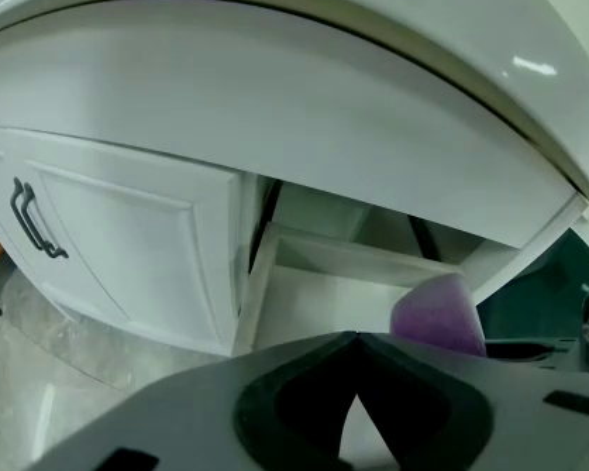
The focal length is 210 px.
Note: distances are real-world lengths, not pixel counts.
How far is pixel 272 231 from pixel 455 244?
0.263 m

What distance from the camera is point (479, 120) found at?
0.264 ft

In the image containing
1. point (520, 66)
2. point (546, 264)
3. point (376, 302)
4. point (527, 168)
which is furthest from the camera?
point (546, 264)

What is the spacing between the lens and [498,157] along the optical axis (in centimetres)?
9.2

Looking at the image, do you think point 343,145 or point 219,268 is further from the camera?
point 219,268

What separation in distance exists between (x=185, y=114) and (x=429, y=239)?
370 millimetres

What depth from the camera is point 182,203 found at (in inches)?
6.11

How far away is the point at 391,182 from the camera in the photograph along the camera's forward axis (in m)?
0.122

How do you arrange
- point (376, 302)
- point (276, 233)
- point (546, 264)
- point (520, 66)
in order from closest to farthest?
1. point (520, 66)
2. point (276, 233)
3. point (376, 302)
4. point (546, 264)

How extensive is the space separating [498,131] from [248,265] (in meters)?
0.236

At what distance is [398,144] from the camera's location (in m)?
0.103

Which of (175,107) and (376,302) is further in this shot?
(376,302)

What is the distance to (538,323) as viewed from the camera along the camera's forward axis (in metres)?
0.382

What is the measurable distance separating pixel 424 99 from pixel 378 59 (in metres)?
0.032

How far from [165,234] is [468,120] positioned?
0.781 ft

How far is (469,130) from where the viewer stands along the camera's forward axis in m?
0.086

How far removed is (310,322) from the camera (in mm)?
212

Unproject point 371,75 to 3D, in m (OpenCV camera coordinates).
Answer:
(0.032, -0.077, 0.081)

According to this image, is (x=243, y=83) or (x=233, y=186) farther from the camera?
(x=233, y=186)

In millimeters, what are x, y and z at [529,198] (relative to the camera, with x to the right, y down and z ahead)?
(189, -31, 105)

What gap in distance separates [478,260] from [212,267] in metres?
0.314

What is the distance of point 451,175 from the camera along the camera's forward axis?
0.360ft

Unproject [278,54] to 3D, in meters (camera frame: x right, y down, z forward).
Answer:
(-0.012, -0.083, 0.082)
